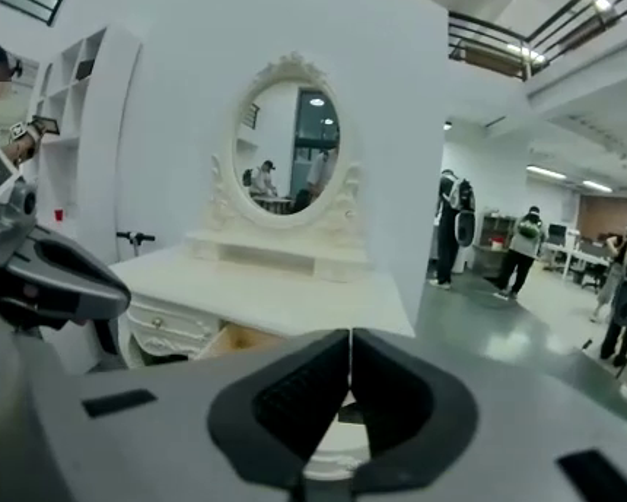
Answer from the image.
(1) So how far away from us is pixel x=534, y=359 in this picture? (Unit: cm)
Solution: Approximately 121.0 centimeters.
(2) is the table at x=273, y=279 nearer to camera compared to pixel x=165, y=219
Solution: Yes.
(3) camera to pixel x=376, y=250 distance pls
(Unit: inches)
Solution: Approximately 33.9 inches.
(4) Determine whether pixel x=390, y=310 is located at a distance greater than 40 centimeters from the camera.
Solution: Yes.
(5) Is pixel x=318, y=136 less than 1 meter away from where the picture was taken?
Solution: Yes.
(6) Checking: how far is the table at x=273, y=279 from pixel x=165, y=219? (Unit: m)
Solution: Approximately 0.683 meters.
